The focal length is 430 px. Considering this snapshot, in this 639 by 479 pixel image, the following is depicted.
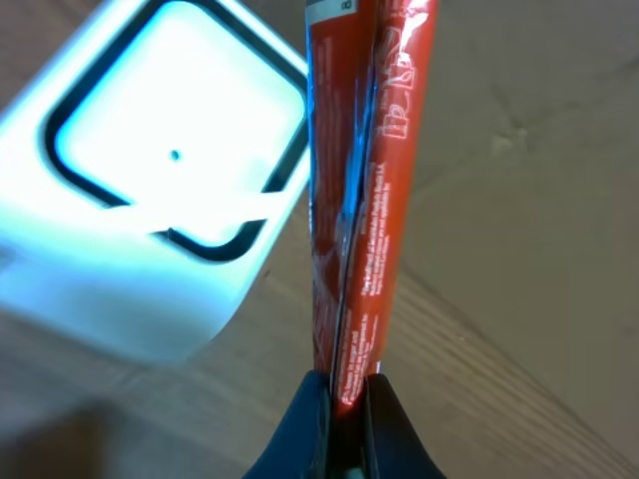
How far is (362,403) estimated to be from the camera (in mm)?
84

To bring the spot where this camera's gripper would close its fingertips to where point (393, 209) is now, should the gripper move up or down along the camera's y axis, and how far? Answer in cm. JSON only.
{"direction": "up", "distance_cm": 4.0}

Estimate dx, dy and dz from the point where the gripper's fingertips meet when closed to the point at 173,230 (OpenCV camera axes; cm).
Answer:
(-5.5, -3.7, 5.2)

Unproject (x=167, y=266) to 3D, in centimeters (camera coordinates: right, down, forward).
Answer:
(-5.0, 0.9, 14.7)

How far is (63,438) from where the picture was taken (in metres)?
0.17

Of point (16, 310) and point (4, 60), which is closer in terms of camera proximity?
point (16, 310)

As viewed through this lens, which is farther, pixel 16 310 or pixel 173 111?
pixel 16 310

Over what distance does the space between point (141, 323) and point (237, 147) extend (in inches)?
2.80

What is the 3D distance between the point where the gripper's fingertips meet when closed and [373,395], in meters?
0.02

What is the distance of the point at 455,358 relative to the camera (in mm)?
307

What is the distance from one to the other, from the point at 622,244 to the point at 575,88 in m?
0.11

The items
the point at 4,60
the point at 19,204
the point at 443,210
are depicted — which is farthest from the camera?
the point at 443,210

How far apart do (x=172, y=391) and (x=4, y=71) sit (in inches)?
6.26

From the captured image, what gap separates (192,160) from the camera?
15.1cm

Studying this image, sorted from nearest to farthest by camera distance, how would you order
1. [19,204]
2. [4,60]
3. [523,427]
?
1. [19,204]
2. [4,60]
3. [523,427]

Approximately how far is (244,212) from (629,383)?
0.35m

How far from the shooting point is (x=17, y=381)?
163 millimetres

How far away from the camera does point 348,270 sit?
85 mm

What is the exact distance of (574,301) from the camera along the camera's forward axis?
0.932 feet

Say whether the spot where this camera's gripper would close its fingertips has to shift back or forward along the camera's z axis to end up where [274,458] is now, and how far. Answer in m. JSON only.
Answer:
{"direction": "back", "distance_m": 0.034}

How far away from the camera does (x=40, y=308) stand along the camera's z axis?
6.12 inches

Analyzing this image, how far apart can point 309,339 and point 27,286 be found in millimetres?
135

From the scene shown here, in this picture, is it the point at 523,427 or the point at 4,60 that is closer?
the point at 4,60

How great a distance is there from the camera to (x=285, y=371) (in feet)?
0.74

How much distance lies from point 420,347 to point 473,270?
0.07m

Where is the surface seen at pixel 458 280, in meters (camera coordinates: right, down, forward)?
(0.102, 0.030, 0.310)

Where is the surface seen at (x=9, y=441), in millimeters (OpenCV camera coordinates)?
(-106, 69, 156)
